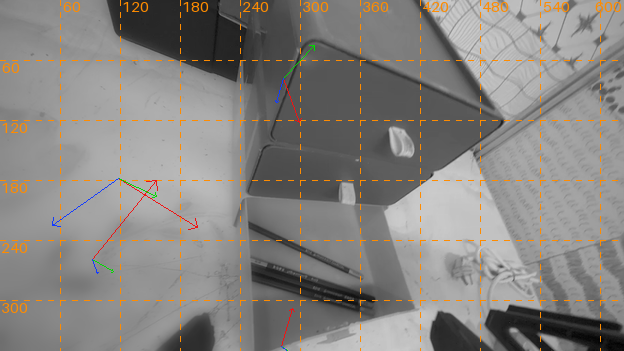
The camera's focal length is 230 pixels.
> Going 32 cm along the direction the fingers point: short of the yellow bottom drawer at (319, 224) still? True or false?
false
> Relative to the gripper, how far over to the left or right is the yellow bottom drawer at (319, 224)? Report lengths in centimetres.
left: 0.4 cm
